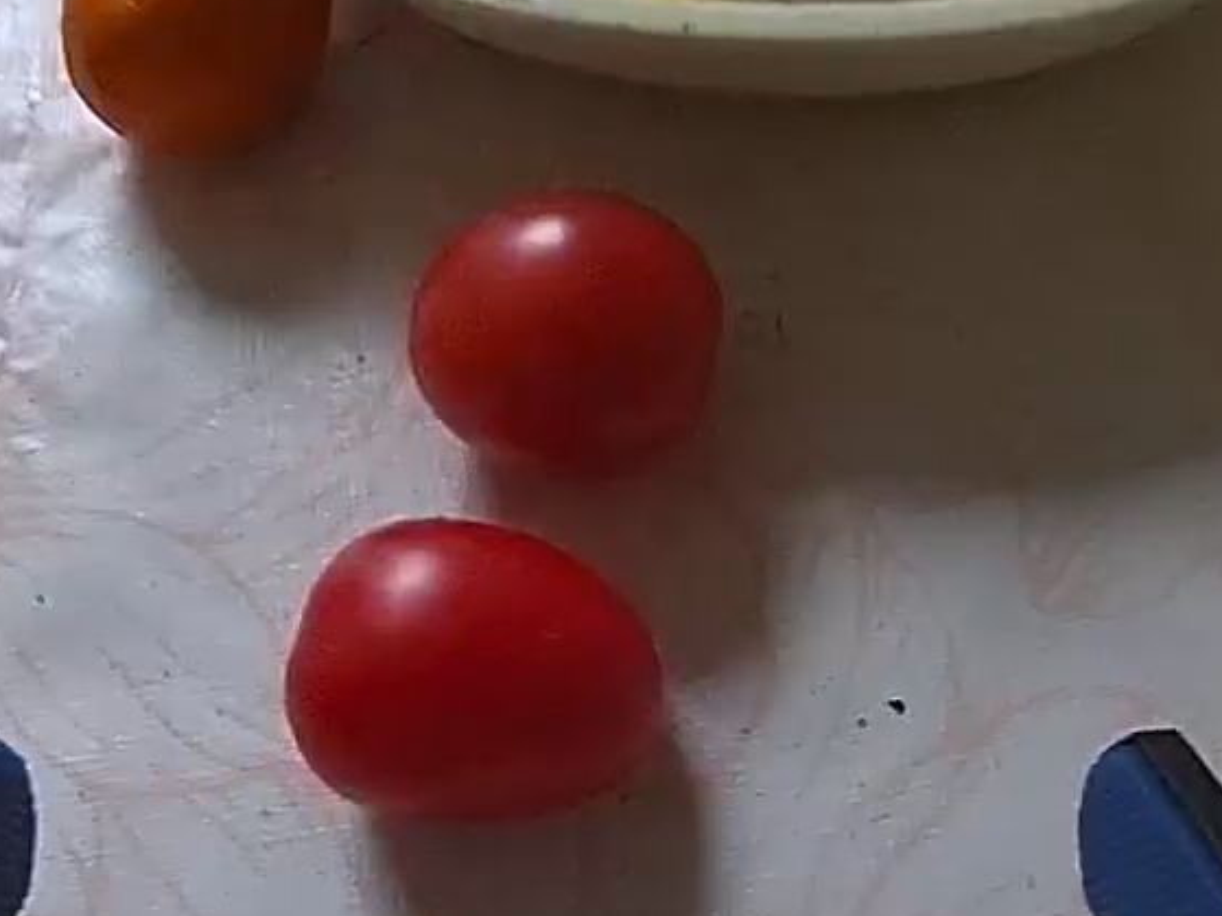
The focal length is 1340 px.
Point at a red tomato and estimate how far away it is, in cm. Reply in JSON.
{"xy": [466, 672], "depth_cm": 11.9}
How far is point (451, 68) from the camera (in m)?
0.184
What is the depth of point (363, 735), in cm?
12.0
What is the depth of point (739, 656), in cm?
13.9
